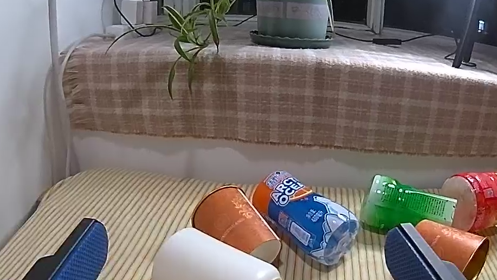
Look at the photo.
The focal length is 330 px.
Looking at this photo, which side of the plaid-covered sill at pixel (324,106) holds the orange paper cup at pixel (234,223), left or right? left
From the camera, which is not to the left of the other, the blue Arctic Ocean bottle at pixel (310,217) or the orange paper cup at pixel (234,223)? the blue Arctic Ocean bottle
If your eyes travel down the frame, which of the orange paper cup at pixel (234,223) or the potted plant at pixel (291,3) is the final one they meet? the orange paper cup
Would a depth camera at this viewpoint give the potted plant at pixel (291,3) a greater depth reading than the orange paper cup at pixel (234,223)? yes
